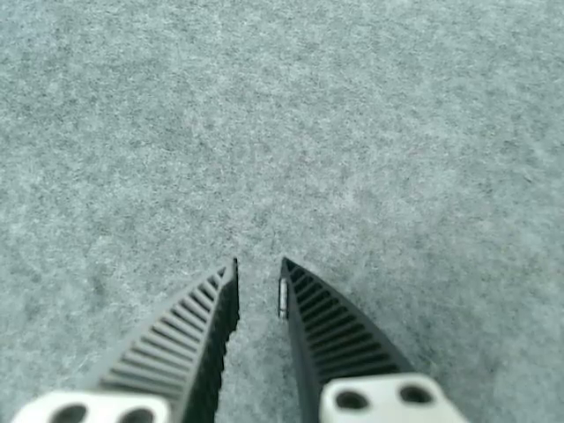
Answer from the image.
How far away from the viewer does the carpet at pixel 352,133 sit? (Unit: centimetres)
about 20.2 centimetres
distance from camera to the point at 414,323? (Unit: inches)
about 6.5 inches
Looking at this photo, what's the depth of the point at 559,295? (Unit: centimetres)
about 17.5 centimetres
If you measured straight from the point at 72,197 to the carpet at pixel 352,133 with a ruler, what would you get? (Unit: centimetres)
about 13.7 centimetres
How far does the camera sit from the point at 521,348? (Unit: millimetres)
about 165 millimetres
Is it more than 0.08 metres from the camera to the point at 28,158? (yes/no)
yes
